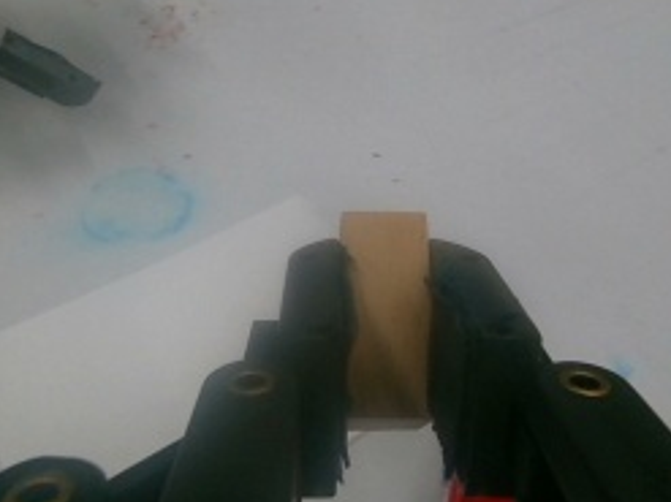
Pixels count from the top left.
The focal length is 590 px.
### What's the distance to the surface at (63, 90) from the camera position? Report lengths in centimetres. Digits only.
25.7

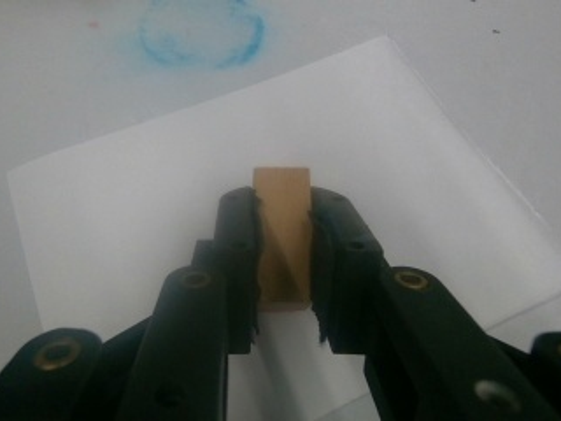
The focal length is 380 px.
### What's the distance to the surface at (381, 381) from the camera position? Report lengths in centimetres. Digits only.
7.2

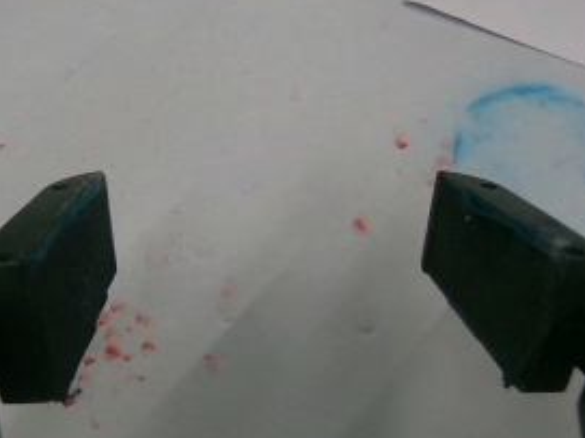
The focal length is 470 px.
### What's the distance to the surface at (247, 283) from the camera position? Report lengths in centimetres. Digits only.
13.1

